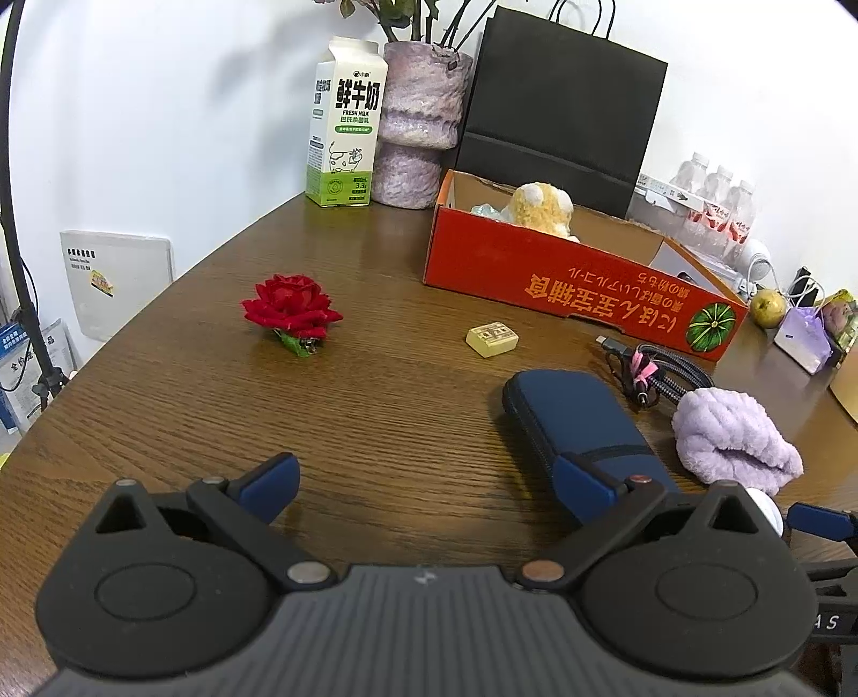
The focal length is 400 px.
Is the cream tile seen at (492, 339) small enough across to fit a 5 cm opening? Yes
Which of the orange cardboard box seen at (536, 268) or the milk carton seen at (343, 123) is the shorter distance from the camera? The orange cardboard box
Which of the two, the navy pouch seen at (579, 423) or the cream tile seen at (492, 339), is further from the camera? The cream tile
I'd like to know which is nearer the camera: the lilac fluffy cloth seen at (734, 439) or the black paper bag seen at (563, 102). The lilac fluffy cloth
